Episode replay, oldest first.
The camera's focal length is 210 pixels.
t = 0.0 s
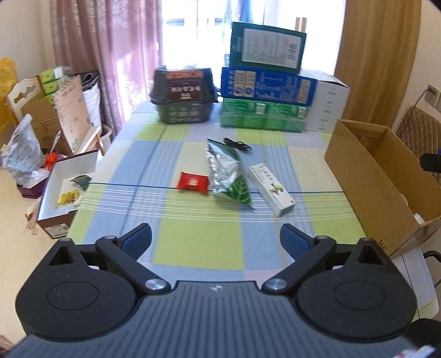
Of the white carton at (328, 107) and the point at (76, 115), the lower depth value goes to the white carton at (328, 107).
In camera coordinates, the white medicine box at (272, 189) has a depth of 0.40 meters.
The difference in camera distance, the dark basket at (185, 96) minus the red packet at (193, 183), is 0.13 meters.
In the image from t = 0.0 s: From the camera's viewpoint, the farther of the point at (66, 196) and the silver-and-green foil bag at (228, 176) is the point at (66, 196).
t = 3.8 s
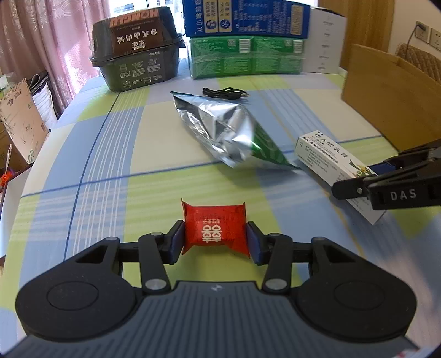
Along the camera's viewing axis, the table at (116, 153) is 0.26 meters out.
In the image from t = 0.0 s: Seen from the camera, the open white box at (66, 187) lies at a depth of 0.73 meters.
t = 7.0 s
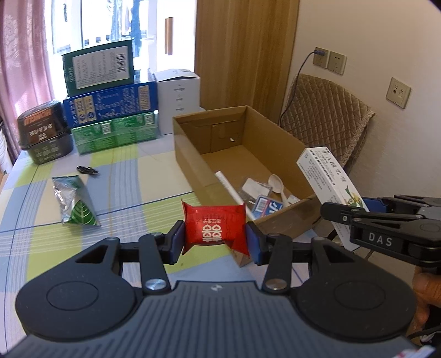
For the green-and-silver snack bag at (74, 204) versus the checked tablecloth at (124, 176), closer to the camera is the green-and-silver snack bag.
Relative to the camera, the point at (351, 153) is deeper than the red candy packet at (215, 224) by 0.50 meters.
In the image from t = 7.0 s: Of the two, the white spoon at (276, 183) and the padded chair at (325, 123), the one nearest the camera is the white spoon.
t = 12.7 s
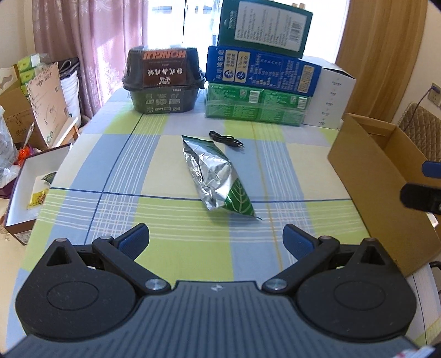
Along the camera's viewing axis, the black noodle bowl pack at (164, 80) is 0.42 meters out.
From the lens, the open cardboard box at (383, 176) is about 0.27 meters away.
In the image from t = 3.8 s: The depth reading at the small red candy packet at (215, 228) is 0.14 meters.
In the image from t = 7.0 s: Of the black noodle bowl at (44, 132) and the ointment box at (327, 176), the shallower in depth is the ointment box.
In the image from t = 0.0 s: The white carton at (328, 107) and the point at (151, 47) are 1.28 meters apart.
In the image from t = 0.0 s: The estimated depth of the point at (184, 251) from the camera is 0.32 meters.
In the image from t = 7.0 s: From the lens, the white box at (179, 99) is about 0.59 meters away.
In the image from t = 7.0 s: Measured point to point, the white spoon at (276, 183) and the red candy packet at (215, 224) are 0.36 meters apart.
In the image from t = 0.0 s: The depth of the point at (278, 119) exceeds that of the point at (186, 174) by 0.15 meters.
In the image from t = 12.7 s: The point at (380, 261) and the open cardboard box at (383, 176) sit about 0.30 meters from each other.
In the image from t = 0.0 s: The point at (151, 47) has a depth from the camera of 1.22 meters.
